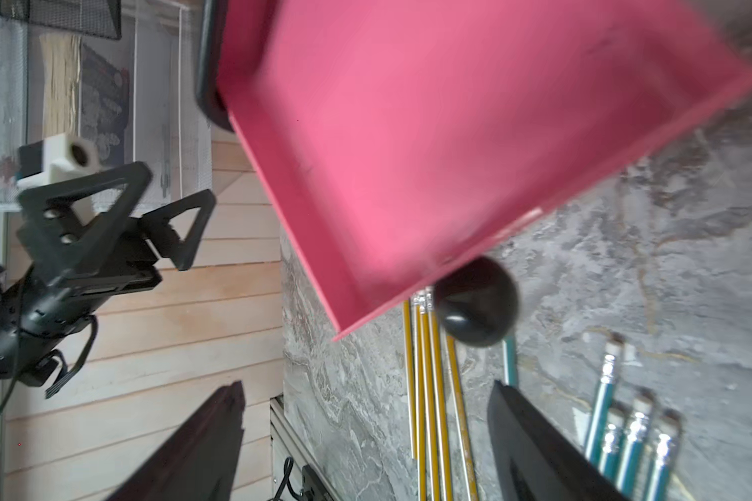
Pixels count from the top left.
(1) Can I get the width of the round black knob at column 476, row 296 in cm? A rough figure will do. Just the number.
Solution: 3
